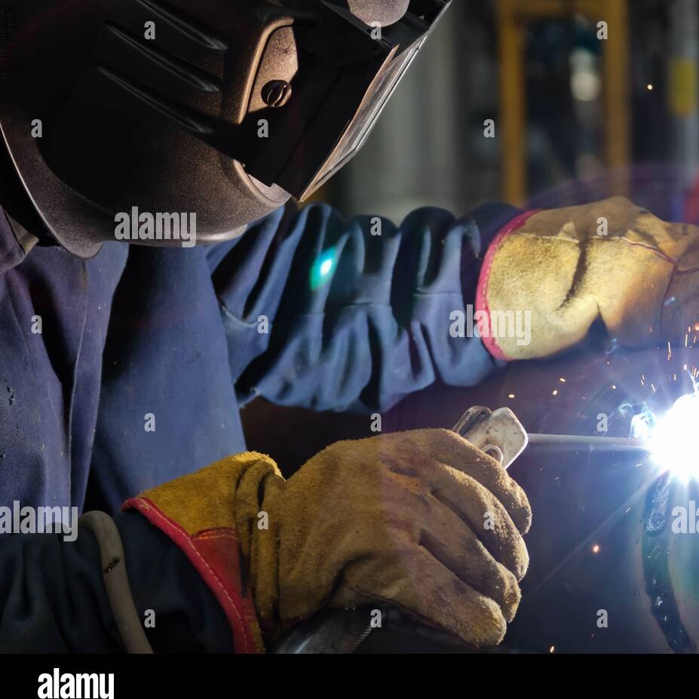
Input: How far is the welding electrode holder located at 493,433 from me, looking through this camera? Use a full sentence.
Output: The estimated depth of the welding electrode holder located at 493,433 from the camera is 41 in.
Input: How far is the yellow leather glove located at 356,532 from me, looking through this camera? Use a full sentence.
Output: The estimated depth of the yellow leather glove located at 356,532 from the camera is 38 in.
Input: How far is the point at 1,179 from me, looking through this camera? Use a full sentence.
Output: The estimated depth of the point at 1,179 from the camera is 41 in.
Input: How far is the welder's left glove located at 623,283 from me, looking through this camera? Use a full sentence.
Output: The estimated depth of the welder's left glove located at 623,283 from the camera is 49 in.
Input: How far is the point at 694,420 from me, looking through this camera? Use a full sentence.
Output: The estimated depth of the point at 694,420 from the camera is 43 in.
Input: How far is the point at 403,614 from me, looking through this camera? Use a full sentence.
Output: The estimated depth of the point at 403,614 from the camera is 39 in.
